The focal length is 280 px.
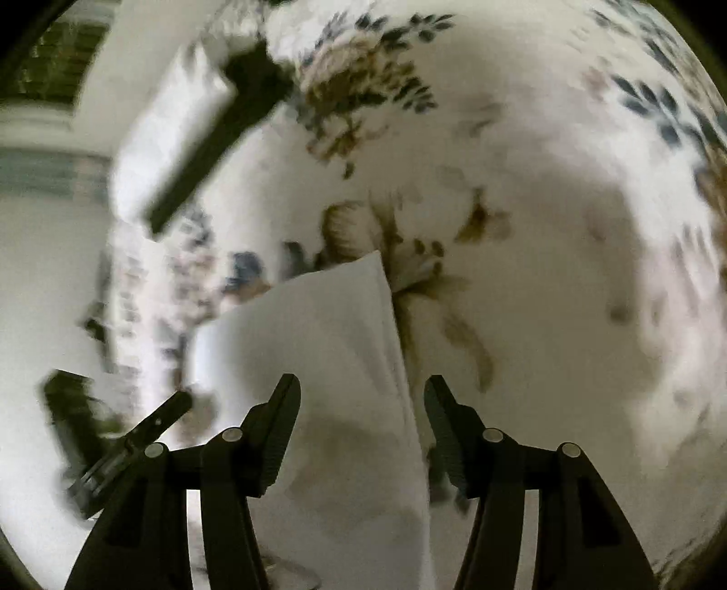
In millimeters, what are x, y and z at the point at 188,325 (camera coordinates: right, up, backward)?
(-218, -23, -306)

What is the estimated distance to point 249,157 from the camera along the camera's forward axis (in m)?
0.262

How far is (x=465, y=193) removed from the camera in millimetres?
153

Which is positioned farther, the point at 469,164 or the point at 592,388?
the point at 469,164

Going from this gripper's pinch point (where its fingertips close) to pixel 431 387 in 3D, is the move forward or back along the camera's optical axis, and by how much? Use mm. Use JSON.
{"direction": "back", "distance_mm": 27}

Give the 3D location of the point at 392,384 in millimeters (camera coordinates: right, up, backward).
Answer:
(19, -46, -163)

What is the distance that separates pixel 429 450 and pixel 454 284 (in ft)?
0.350

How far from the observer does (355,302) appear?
178 millimetres

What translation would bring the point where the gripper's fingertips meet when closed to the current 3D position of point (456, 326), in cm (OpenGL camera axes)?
(5.5, 2.5, -2.8)

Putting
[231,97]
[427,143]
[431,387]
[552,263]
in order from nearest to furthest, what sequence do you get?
[431,387], [552,263], [427,143], [231,97]

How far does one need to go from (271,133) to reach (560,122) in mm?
268

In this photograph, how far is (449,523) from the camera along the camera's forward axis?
14.9 cm

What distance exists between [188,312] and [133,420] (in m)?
0.490

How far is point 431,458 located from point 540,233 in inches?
6.04

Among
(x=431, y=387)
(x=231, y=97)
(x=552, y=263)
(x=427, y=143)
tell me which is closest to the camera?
(x=431, y=387)

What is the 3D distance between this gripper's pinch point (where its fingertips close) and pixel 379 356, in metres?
0.040

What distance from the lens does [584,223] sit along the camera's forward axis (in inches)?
4.56

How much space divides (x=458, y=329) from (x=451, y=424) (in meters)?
0.083

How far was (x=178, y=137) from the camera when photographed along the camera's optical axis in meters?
0.233

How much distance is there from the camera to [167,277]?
34.5 cm

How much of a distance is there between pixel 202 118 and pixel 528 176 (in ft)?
1.061

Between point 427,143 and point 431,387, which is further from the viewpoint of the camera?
point 427,143

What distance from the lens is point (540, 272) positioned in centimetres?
13.2

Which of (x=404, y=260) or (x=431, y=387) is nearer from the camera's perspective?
(x=431, y=387)

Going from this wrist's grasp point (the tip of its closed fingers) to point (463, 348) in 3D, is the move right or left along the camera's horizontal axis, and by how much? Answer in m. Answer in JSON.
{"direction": "right", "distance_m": 0.059}

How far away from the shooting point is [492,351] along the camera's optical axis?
146mm

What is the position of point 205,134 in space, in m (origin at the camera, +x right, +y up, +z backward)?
(-0.182, 0.204, -0.244)
